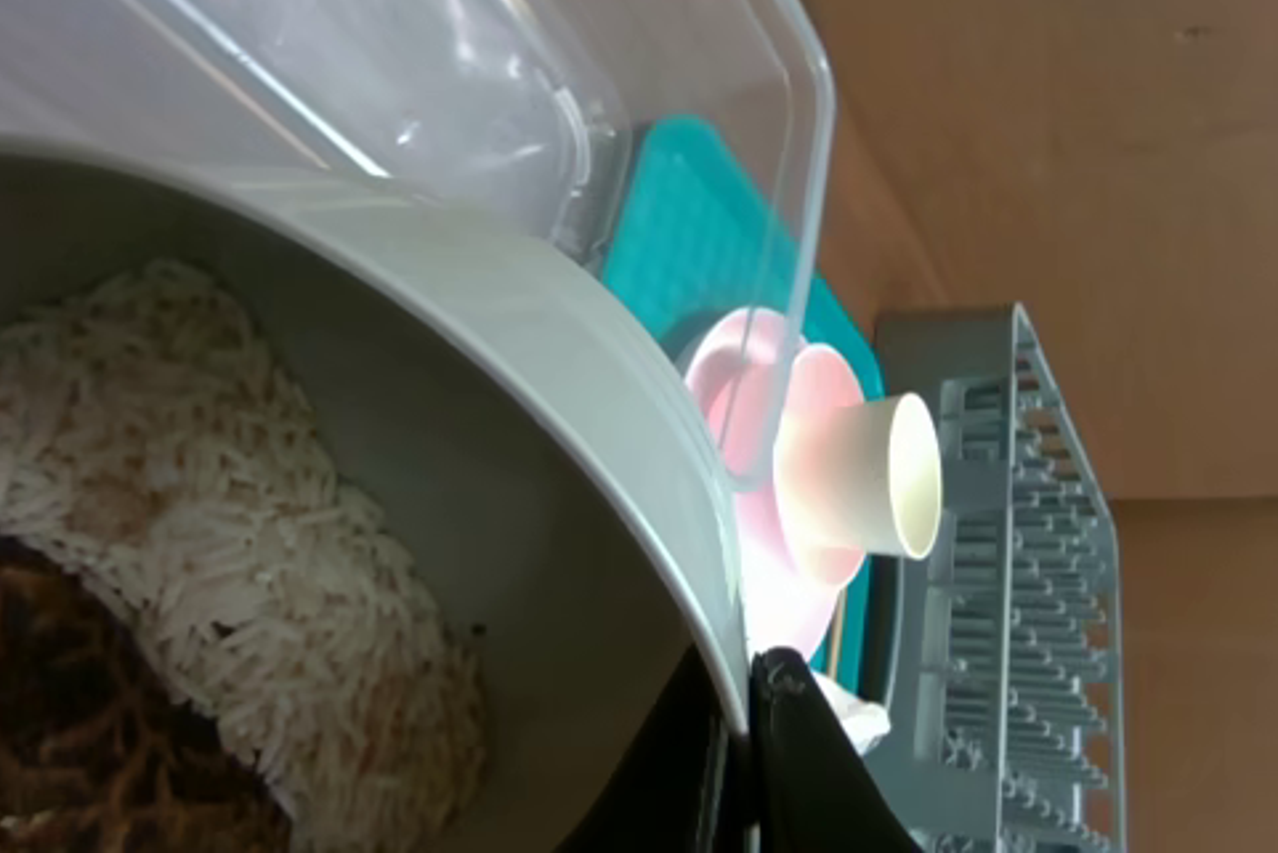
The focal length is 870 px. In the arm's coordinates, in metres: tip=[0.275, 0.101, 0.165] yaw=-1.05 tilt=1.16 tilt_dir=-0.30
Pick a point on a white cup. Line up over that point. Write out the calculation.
White cup: at (856, 469)
Going straight down, the gripper lands at: (39, 615)
Error right in the image ≈ 0.270 m
Error up in the image ≈ 0.055 m
Image right, in the arm's axes = (cos(yaw), sin(yaw)) = (cos(-1.05), sin(-1.05)) = (0.498, -0.867)
Image up, in the arm's axes = (-sin(yaw), cos(yaw)) = (0.867, 0.498)
Move = error right · image right + error up · image up = 0.270 · (0.498, -0.867) + 0.055 · (0.867, 0.498) = (0.182, -0.207) m
Target = tip + move = (0.275, 0.101) + (0.182, -0.207) = (0.457, -0.106) m
Length of the move = √(0.182² + (-0.207)²) = 0.276 m
Lined up already (within 0.02 m)? 0.276 ≥ 0.02, so no
